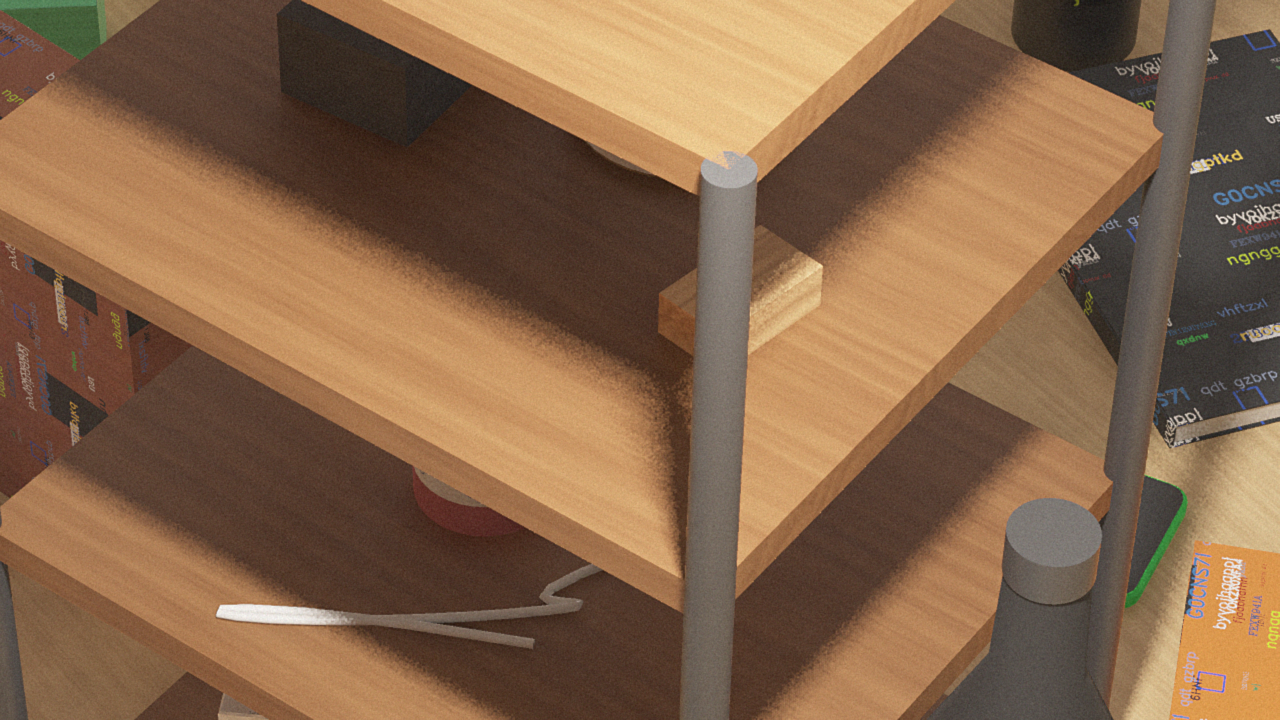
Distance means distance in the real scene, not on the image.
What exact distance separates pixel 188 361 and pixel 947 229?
1.074 feet

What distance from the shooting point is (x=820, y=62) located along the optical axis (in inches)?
42.68

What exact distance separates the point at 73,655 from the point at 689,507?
53.1 centimetres

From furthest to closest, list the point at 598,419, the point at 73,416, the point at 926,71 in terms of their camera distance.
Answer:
1. the point at 73,416
2. the point at 926,71
3. the point at 598,419

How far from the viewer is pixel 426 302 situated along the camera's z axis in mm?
1253

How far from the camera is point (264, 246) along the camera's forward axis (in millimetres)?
1271

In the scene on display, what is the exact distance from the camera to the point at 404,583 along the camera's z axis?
1391mm

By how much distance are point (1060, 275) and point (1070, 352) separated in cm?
5.0

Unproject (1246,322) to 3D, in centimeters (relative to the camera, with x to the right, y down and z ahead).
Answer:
(26.5, -1.6, 173.8)

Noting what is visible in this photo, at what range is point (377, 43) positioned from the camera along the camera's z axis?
4.242 ft

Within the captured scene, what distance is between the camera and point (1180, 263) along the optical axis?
1.765m

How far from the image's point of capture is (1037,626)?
4.117 feet

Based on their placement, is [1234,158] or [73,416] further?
[1234,158]

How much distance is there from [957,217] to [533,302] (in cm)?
14.3

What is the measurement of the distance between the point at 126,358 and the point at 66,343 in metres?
0.039

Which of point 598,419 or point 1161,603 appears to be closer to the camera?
point 598,419

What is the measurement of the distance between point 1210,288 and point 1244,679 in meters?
0.236

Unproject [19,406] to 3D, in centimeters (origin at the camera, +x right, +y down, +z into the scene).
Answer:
(-25.2, 1.9, 161.4)

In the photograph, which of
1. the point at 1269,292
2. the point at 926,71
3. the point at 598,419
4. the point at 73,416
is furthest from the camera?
the point at 1269,292

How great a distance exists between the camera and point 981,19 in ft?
6.259

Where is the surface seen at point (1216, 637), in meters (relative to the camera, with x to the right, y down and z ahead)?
(0.231, 0.111, 1.596)

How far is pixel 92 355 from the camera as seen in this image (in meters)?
1.548
